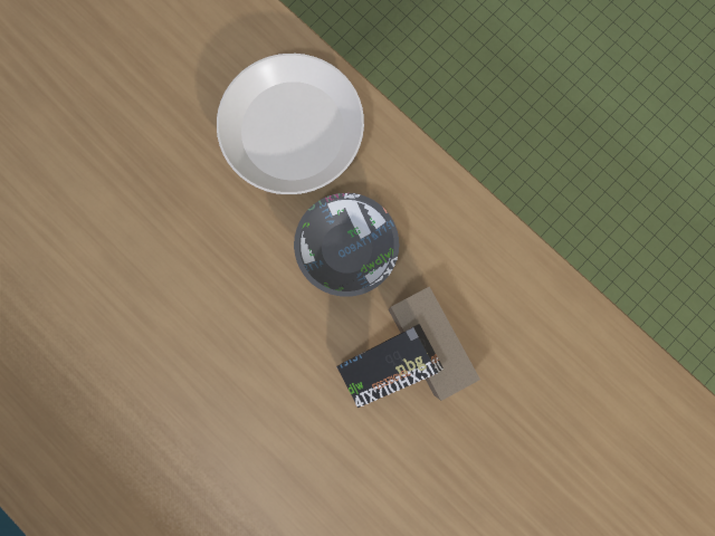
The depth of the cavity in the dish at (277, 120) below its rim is 0.02m.
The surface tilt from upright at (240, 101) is 44°.
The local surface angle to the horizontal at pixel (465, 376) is 0°.
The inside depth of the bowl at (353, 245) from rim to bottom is 0.02m.
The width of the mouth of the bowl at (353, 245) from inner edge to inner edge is 0.09m.
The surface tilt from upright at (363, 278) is 42°.
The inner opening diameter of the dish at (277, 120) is 0.14m.
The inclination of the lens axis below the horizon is 83°.
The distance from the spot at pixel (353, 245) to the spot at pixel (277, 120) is 0.15m.
